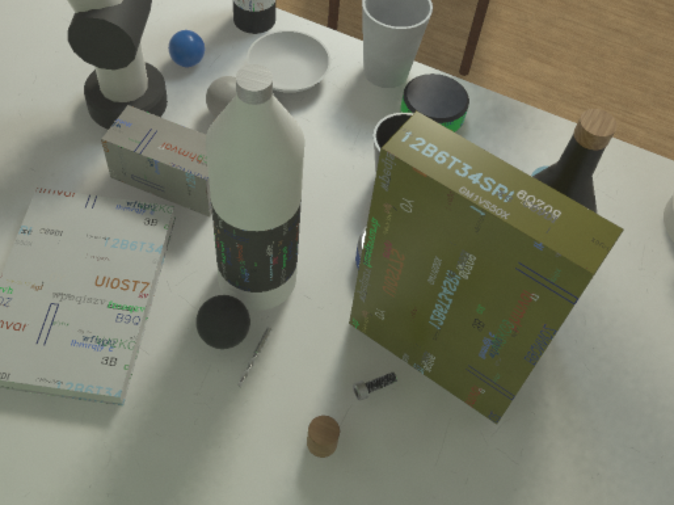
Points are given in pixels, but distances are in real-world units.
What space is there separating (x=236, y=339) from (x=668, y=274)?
507 mm

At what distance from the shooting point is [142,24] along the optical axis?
2.999 feet

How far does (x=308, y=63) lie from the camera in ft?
3.583

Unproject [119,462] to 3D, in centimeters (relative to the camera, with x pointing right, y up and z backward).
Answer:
(-21.1, -20.4, -78.7)

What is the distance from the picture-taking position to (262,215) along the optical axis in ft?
2.426

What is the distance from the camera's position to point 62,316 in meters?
0.842

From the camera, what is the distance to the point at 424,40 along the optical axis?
2.320m

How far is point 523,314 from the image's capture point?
0.676 m

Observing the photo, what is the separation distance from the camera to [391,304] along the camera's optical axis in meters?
0.801

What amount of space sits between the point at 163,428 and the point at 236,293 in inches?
6.23

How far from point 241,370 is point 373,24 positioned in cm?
45.1

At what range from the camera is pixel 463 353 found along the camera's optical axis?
0.780 m

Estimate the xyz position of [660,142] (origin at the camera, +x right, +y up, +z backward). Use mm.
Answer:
(856, 292, -2170)

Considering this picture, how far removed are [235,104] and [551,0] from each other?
2027 mm

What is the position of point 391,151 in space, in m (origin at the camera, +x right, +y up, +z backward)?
(0.043, 0.079, -0.639)

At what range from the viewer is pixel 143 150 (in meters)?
0.907

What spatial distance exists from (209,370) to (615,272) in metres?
0.479

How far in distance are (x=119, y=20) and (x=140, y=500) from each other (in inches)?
19.77
